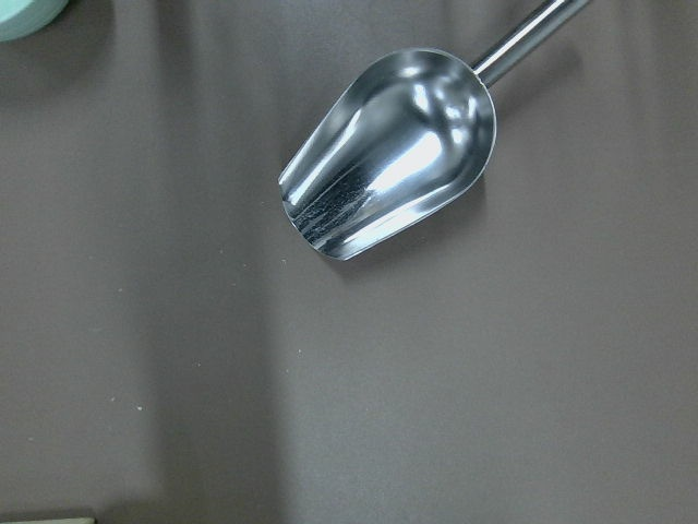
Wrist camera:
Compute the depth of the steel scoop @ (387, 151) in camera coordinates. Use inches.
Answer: About 12.9in
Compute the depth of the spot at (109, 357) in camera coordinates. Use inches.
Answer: About 13.8in
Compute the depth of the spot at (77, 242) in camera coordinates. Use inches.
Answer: About 13.8in
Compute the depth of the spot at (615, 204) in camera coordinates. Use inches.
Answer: About 13.8in
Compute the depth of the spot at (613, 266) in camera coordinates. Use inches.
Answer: About 13.8in
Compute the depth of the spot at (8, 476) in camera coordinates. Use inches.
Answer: About 13.9in
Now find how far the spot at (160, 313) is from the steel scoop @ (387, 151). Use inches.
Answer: About 7.5in
